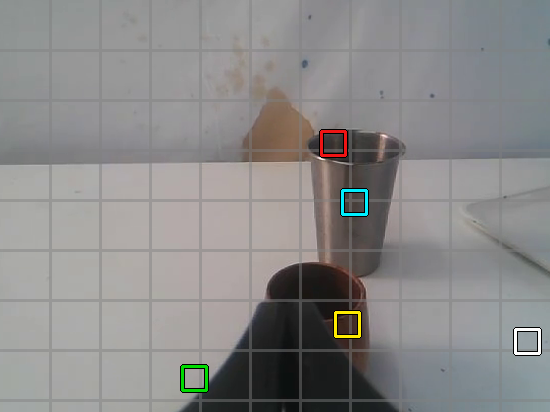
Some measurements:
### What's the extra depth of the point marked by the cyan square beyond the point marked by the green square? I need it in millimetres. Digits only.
70

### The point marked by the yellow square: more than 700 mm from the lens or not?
No.

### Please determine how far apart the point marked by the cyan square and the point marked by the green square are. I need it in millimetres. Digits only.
194

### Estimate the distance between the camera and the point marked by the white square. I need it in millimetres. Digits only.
401

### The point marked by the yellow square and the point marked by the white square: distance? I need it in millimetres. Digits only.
184

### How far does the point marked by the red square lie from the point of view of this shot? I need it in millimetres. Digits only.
480

